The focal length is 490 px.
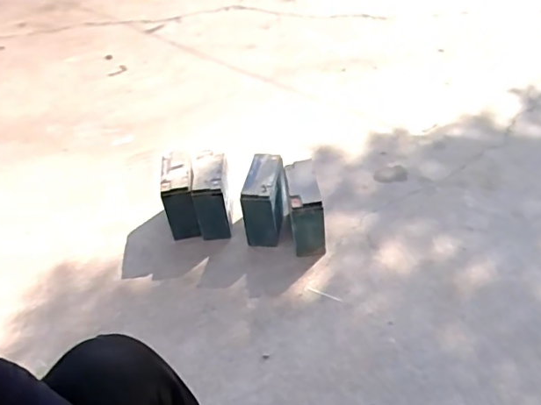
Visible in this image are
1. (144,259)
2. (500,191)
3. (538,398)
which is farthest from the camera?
(500,191)

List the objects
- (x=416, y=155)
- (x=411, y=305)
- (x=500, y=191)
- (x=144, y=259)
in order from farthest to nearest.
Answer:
(x=416, y=155) > (x=500, y=191) > (x=144, y=259) > (x=411, y=305)

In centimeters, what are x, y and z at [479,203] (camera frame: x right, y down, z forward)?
(55.4, 0.3, 130.8)

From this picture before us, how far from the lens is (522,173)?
4.530 feet

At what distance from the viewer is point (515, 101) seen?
1.727m

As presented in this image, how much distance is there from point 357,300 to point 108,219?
680 millimetres

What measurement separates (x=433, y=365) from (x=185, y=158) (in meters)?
0.722

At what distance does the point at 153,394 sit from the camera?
438mm

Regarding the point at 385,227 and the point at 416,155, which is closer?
the point at 385,227

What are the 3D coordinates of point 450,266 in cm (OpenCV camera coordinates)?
(41.6, 15.0, 113.9)

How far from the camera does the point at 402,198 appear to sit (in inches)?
53.67

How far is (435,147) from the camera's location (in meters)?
1.577

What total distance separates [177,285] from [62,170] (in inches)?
21.80

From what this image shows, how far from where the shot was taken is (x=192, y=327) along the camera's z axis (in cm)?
105.4

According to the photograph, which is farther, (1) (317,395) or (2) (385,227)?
(2) (385,227)

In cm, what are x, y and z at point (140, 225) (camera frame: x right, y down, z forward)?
(-34.1, 6.1, 127.4)

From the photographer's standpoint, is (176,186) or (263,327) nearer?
(263,327)

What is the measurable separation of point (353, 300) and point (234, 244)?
33.1 cm

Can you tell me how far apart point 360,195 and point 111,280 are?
0.704 m

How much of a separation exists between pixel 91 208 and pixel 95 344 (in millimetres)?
935

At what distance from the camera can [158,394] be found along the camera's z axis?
0.440 metres

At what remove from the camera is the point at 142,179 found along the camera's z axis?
4.581 feet

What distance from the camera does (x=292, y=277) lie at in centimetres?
115.6
